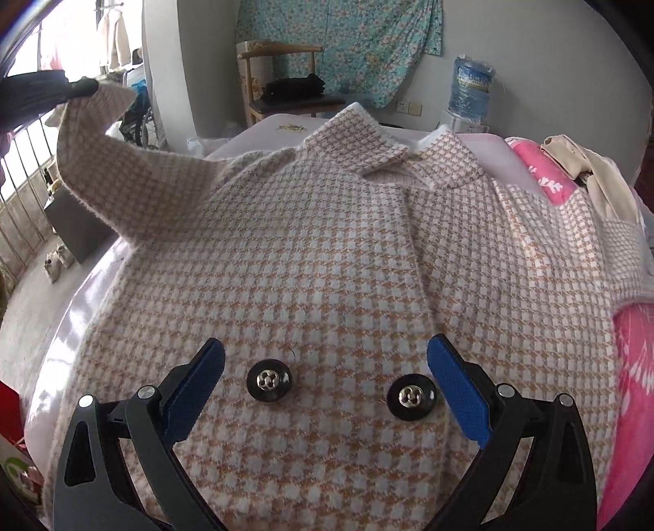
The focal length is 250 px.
Checking: how far is the surface at [520, 367] from my camera right now? Reply in plain English.
By my estimate, the surface at [520, 367] is 5.1 inches from the camera.
Checking: how far is the surface at [367, 95] from my camera right now? Reply in plain English.
By my estimate, the surface at [367, 95] is 51.4 inches from the camera.
Checking: how far is the surface at [517, 198] from my camera right now? Reply in plain English.
By my estimate, the surface at [517, 198] is 9.6 inches from the camera.
Checking: how far is the surface at [251, 182] from my camera right now? Reply in plain English.
By my estimate, the surface at [251, 182] is 10.8 inches from the camera.
Checking: how far is the surface at [470, 159] from my camera right now? Reply in plain English.
By my estimate, the surface at [470, 159] is 10.7 inches from the camera.
Checking: how far is the surface at [368, 360] from my camera right now? Reply in plain English.
By my estimate, the surface at [368, 360] is 5.4 inches from the camera.
Determine the distance from the surface at [256, 414] to the surface at [470, 159]. Reply in plain English.
In the real scene, the surface at [256, 414] and the surface at [470, 159] are separated by 14.3 inches, point to point.
